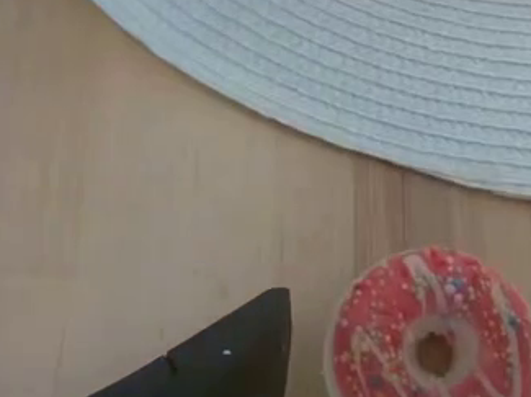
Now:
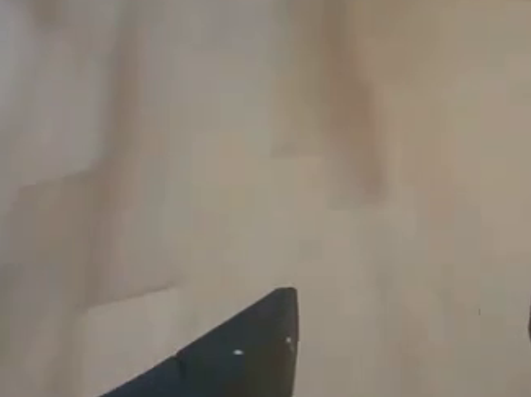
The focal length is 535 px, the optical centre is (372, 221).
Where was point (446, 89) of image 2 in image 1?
[49, 348]
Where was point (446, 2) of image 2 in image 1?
[142, 107]
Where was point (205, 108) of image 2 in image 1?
out of view
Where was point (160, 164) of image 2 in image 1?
out of view
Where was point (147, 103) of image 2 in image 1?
out of view
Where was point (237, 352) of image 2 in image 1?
on the gripper
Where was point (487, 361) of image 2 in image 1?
out of view
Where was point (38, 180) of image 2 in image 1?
out of view
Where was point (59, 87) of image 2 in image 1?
out of view
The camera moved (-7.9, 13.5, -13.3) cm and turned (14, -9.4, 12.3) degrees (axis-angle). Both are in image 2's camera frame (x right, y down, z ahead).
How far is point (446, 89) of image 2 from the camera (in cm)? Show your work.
Same point in image 1: (49, 348)
Lens distortion: small
Corrected for the turn = (49, 348) rotated by (-14, 9.4, -12.3) degrees = (180, 541)
Disparity in y = 541 − 89 = 452 px
Pixels from centre = 541 − 221 = 320 px
Depth = (focal length × move down − pixels from centre × move ahead) / disparity = (535 × 13.5 − 320 × (-13.3)) / 452 = (7222.5 − (-4256)) / 452 = 11478.5 / 452 = 25.4 cm
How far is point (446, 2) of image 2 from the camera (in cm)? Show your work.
Same point in image 1: (142, 107)
Lens distortion: small
Corrected for the turn = (142, 107) rotated by (-14, 9.4, -12.3) degrees = (238, 280)
Disparity in y = 280 − 2 = 278 px
Pixels from centre = 280 − 221 = 59 px
Depth = (focal length × move down − pixels from centre × move ahead) / disparity = (535 × 13.5 − 59 × (-13.3)) / 278 = (7222.5 − (-784.7)) / 278 = 8007.2 / 278 = 28.8 cm
